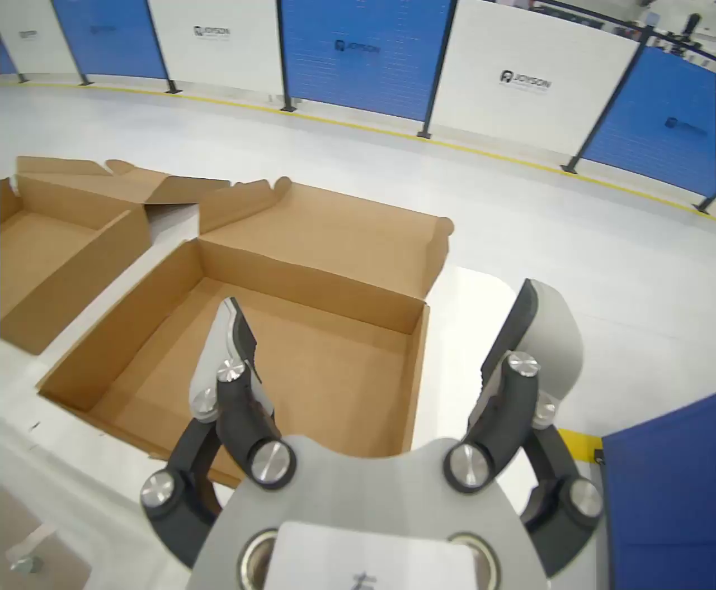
pixel (x=637, y=293) z distance from camera (m) = 1.60
distance from camera to pixel (x=312, y=388) (m) = 0.29
distance from camera to pixel (x=546, y=306) (m) = 0.09
